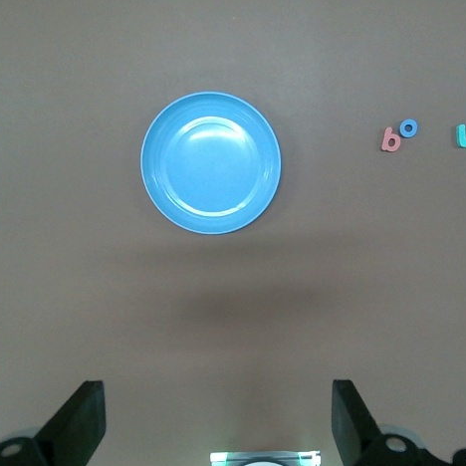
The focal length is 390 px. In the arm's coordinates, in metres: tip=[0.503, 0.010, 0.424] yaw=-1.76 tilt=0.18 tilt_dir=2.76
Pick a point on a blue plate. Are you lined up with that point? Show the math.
Blue plate: pixel (210, 163)
Going straight down, the gripper lands at: (246, 210)
Gap right in the picture ~ -0.051 m
Gap up in the picture ~ 0.069 m
Picture right, in the arm's axes = (cos(yaw), sin(yaw)) = (cos(-1.76), sin(-1.76)) = (-0.188, -0.982)
Picture up, in the arm's axes = (-sin(yaw), cos(yaw)) = (0.982, -0.188)
Move = gap right * picture right + gap up * picture up = -0.051 * (-0.188, -0.982) + 0.069 * (0.982, -0.188) = (0.077, 0.037) m
Target = tip + move = (0.503, 0.010) + (0.077, 0.037) = (0.580, 0.047) m
Length of the move = sqrt(0.077**2 + 0.037**2) = 0.085 m
Lined up (within 0.02 m)? 0.085 >= 0.02, so no
